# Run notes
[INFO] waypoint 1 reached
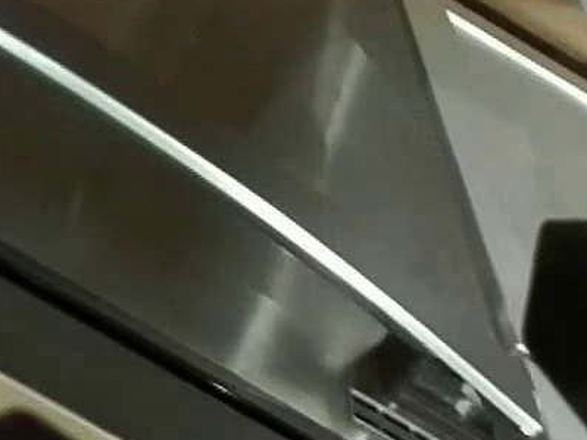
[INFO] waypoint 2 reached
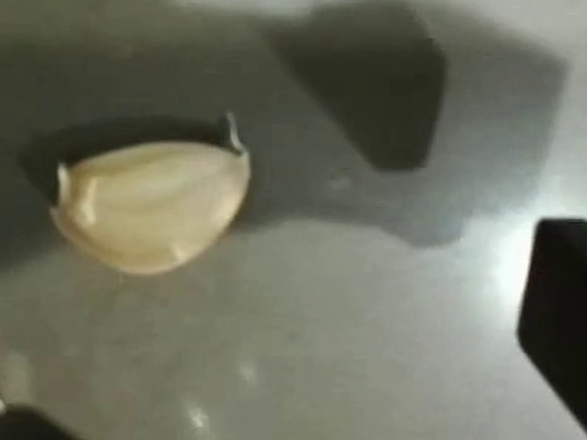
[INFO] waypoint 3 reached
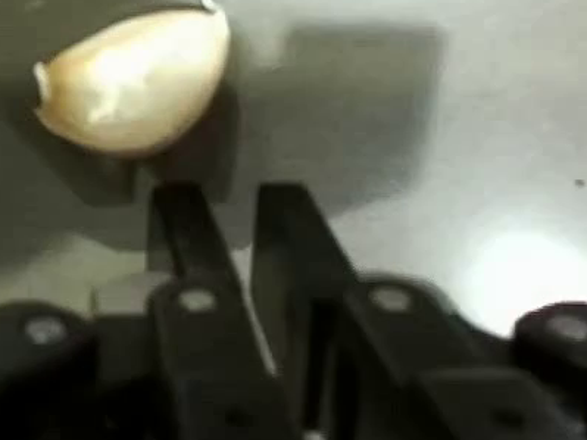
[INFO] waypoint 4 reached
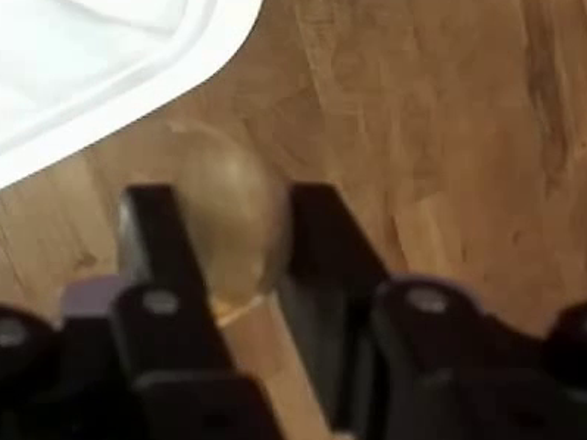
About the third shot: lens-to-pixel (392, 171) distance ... 19 cm
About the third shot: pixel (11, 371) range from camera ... 11 cm
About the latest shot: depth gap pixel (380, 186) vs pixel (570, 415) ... 153 cm
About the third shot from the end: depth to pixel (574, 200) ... 19 cm
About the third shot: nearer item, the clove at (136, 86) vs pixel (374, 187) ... the clove at (136, 86)
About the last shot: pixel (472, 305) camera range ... 14 cm
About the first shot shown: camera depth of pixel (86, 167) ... 41 cm
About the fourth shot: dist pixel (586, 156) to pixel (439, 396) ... 176 cm
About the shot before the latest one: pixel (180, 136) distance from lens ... 17 cm
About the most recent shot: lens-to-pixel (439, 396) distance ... 11 cm
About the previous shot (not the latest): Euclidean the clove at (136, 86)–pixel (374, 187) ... 5 cm
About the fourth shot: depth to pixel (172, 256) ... 14 cm
